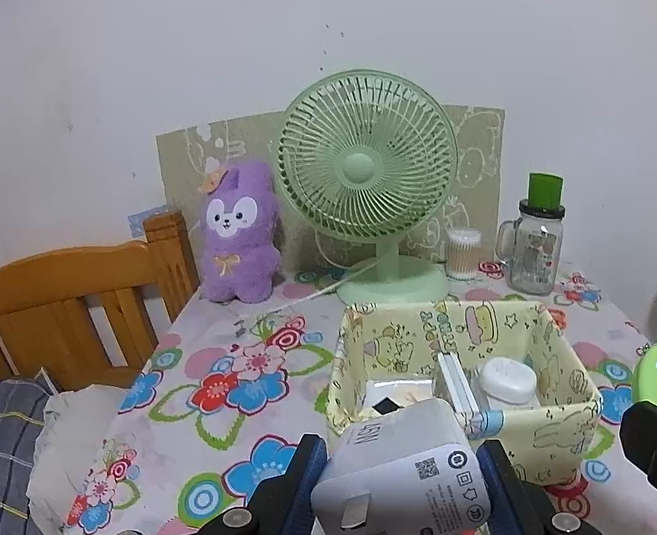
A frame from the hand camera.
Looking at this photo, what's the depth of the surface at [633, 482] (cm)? Its depth is about 22.2 cm.
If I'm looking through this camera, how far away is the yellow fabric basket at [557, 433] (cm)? That's 21.6 cm.
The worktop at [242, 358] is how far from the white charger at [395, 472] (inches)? approx 16.4 in
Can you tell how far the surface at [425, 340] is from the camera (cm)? I'd say 36.4 cm.
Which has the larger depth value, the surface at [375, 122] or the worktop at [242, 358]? That would be the worktop at [242, 358].
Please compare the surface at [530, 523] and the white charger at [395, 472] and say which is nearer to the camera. It looks like the surface at [530, 523] is nearer.
